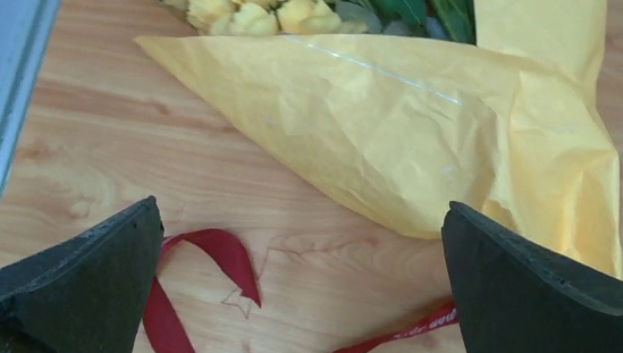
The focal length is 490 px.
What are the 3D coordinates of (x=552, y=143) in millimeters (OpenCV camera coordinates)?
(134, -19, 274)

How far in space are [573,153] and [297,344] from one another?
225mm

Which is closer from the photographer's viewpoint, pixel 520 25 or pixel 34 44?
pixel 520 25

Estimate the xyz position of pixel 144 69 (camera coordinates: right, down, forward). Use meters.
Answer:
(-0.139, -0.089, 0.404)

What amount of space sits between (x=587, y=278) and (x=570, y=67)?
235mm

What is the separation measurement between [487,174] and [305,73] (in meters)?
0.12

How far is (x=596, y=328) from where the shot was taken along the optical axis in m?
0.07

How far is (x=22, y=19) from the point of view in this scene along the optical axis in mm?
450

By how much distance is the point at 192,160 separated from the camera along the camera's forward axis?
38.9 centimetres

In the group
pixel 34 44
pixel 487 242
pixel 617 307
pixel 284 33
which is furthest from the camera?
pixel 34 44

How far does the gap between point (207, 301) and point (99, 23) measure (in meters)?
0.25

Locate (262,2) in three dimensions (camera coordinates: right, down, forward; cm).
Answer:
(-3.4, -12.2, 33.8)

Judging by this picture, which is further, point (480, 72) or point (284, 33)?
point (284, 33)

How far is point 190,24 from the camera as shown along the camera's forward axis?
1.334 feet

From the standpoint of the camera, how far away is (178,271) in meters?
0.37

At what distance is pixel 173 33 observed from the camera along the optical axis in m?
0.41

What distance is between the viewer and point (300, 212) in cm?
38.0

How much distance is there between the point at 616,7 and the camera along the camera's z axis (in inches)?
15.91

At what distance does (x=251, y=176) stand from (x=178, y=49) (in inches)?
4.34

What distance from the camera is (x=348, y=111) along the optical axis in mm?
298

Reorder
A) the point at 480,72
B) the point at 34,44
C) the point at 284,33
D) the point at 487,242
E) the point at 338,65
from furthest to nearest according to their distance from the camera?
the point at 34,44 → the point at 284,33 → the point at 338,65 → the point at 480,72 → the point at 487,242

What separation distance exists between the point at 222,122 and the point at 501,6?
221 mm

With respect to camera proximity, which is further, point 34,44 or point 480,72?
point 34,44
